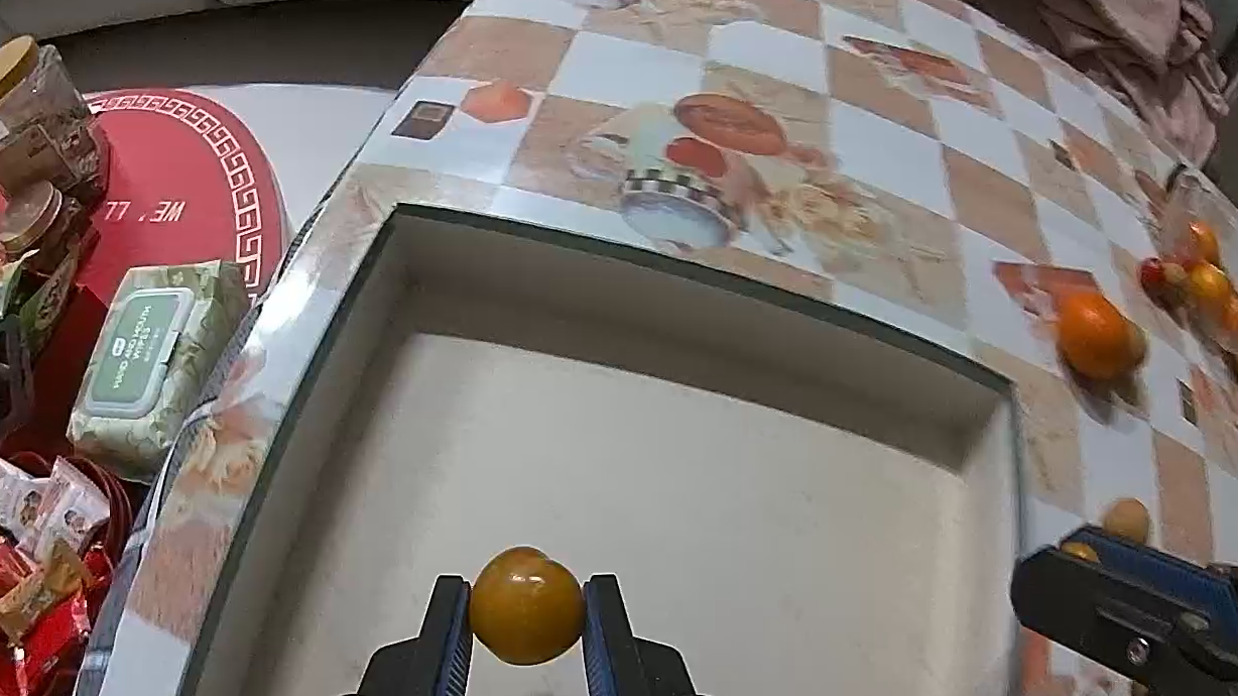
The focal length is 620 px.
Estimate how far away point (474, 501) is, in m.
0.18
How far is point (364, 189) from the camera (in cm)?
22.6
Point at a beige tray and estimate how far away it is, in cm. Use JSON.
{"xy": [684, 321], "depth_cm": 18.8}
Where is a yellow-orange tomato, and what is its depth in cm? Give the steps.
Location: (527, 605)
Opposite edges: (482, 570), (570, 647)
Size in pixels = √((570 − 482)² + (647 − 570)²) = 117 px
True size ≈ 2.2 cm
Depth = focal length × true size / size in pixels = 620 × 2.2 / 117 = 11.7 cm
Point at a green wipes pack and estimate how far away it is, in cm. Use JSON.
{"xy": [159, 361], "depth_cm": 34.7}
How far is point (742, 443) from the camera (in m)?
0.18
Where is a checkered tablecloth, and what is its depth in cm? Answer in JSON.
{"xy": [825, 79], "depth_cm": 26.3}
